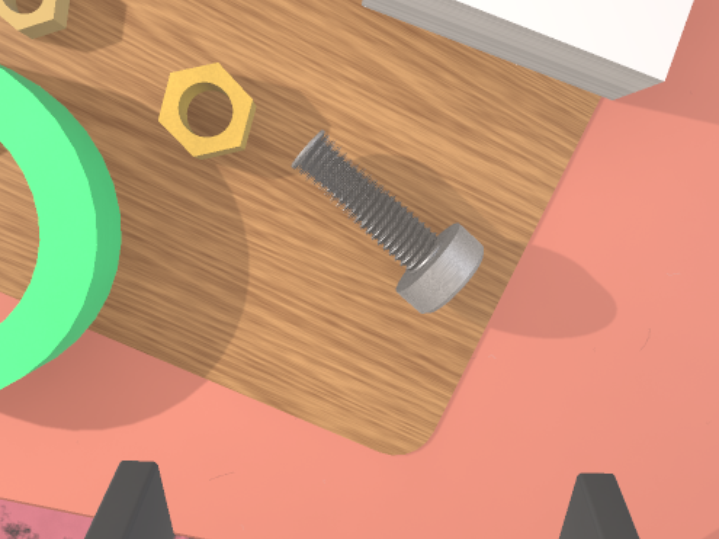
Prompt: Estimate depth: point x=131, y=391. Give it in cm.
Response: About 21.8 cm.

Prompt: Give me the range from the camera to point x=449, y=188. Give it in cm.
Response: About 21.9 cm.

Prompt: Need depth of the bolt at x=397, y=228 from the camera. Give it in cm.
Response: About 19.8 cm.

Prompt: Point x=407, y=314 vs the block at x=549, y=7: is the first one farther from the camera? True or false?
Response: True.

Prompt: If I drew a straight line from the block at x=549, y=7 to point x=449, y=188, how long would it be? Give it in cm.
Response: About 6.4 cm.

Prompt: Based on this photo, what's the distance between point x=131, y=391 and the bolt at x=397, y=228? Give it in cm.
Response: About 10.9 cm.

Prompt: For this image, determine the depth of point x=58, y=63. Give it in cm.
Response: About 20.6 cm.

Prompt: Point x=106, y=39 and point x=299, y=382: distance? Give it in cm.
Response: About 12.9 cm.

